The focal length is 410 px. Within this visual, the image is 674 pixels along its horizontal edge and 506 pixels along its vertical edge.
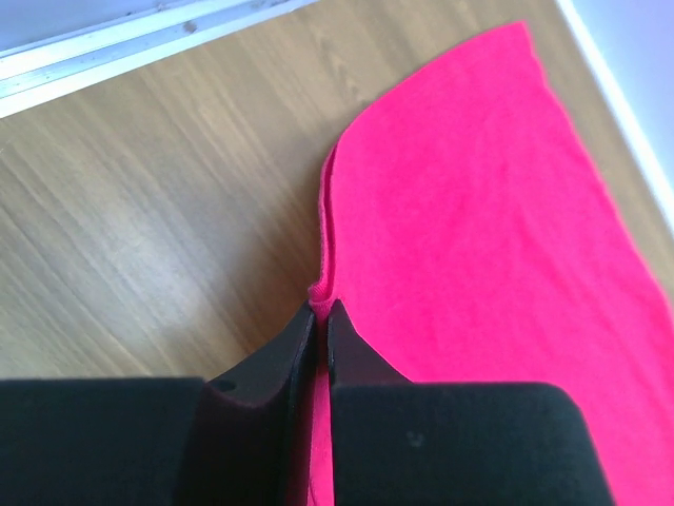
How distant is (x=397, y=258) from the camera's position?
287mm

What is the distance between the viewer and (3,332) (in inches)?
7.16

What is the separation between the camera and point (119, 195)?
212 millimetres

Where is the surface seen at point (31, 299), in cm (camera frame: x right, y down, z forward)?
(-14.3, 1.9, 18.8)

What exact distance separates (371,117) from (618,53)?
37.1 centimetres

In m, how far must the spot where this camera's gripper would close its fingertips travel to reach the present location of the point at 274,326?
0.100

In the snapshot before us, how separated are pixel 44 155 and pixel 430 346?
0.252 meters

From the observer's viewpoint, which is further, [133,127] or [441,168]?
[441,168]

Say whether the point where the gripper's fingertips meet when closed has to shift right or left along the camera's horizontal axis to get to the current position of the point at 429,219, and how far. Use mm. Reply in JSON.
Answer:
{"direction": "right", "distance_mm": 72}

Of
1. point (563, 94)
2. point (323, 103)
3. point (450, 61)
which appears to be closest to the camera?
point (323, 103)

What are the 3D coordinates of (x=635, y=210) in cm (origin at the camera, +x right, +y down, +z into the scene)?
(33.4, -5.4, 46.1)

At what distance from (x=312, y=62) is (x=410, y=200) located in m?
0.117

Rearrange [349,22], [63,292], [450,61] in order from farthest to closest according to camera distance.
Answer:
[450,61] → [349,22] → [63,292]

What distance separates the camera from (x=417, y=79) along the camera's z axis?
0.325 metres

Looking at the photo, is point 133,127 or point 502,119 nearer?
point 133,127

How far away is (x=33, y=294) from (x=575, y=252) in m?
0.416

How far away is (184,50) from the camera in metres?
0.243

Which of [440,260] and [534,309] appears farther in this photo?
[534,309]

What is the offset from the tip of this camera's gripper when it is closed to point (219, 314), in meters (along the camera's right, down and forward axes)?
(-0.060, 0.012, 0.078)

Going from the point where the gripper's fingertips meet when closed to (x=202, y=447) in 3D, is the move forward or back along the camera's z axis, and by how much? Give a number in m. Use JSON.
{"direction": "back", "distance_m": 0.113}

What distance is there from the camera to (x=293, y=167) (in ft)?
0.863

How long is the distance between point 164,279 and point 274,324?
65mm

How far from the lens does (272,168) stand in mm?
256

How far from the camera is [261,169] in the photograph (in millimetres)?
252

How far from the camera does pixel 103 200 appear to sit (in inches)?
8.21

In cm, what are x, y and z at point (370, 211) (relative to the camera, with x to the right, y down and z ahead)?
(2.1, -3.2, 28.1)

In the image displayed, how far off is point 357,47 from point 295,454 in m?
0.300
